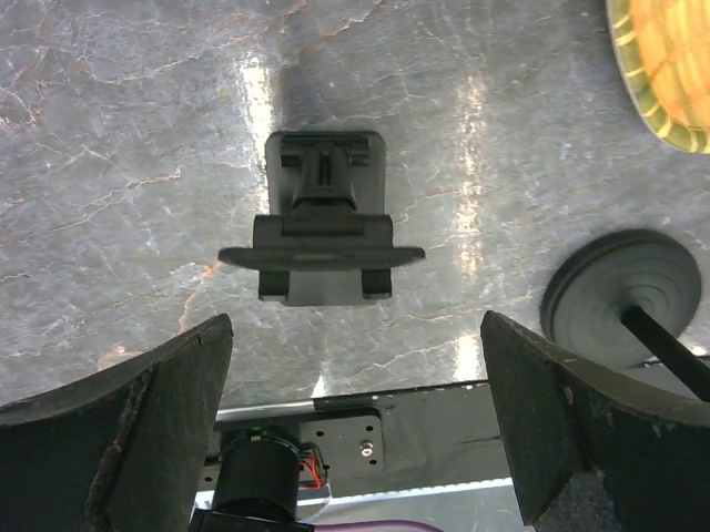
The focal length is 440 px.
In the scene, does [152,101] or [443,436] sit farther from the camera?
[443,436]

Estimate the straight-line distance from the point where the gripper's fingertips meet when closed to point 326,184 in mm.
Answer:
64

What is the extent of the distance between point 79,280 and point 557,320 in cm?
32.9

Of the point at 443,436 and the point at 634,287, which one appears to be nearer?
the point at 634,287

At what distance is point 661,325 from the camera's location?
312mm

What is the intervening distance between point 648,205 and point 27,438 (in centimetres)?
33.5

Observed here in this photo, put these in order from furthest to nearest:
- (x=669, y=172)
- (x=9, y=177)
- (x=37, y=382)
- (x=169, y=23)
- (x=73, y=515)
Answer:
(x=37, y=382), (x=669, y=172), (x=9, y=177), (x=169, y=23), (x=73, y=515)

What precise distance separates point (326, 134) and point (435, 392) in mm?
217

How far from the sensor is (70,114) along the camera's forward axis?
24.0cm

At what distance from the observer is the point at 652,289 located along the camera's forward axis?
0.30 meters

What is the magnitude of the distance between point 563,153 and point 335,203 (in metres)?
0.17

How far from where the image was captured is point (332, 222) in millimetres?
154

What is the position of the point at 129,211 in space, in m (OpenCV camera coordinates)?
(-0.144, -0.035, 0.267)

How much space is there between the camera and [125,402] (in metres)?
0.08

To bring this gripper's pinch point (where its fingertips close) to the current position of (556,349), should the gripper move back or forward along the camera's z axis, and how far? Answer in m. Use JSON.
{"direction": "back", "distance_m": 0.043}

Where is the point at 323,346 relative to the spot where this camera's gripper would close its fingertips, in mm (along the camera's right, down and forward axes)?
(-26, 40, 174)

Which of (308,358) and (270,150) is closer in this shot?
(270,150)

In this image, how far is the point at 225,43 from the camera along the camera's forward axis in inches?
9.02

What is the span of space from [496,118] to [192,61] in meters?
0.17

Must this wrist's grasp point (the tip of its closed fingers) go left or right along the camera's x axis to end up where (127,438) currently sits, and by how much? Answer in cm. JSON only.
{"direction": "left", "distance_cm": 4.3}

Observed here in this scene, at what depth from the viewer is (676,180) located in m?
0.28

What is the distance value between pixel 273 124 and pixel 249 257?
13.5cm

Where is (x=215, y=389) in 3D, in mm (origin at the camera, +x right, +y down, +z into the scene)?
(-44, 37, 131)

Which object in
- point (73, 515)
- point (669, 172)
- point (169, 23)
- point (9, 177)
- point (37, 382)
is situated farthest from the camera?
point (37, 382)

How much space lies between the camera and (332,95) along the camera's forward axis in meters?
0.24

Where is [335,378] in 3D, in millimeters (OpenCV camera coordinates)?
(-20, 86, 338)

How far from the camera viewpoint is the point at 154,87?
23.7cm
